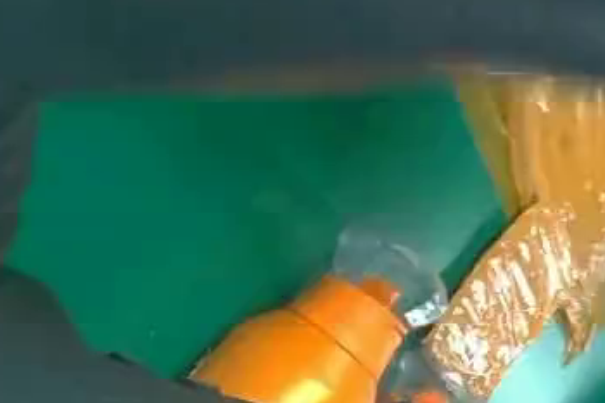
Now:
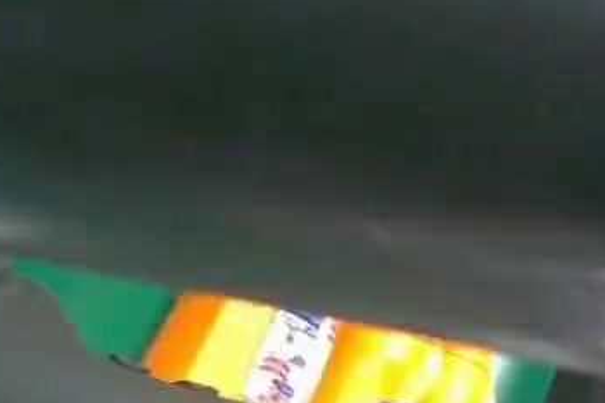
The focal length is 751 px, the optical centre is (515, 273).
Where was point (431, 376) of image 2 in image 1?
out of view
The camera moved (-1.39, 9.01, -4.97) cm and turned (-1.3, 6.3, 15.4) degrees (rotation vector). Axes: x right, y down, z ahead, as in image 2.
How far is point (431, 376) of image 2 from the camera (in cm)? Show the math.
Same point in image 1: out of view, so can't triangulate
Estimated depth: about 48.8 cm
